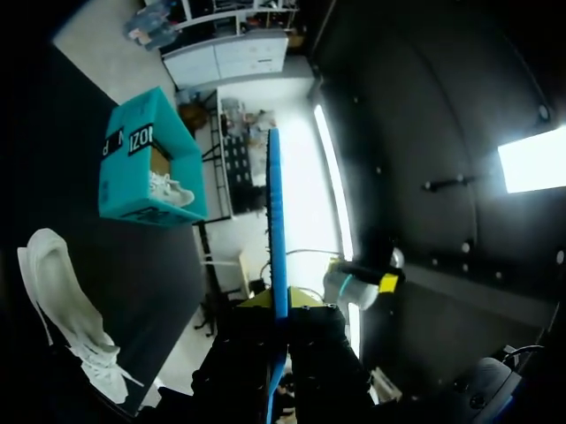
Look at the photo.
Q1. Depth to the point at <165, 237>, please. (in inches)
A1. 22.2 inches

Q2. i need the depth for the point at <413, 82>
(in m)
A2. 1.511 metres

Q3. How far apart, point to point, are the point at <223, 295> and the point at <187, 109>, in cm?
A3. 298.5 centimetres

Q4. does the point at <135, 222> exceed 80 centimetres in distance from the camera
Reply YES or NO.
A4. NO

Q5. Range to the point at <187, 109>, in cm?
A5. 242.4 centimetres

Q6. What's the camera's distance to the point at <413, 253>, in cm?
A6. 233.6 centimetres

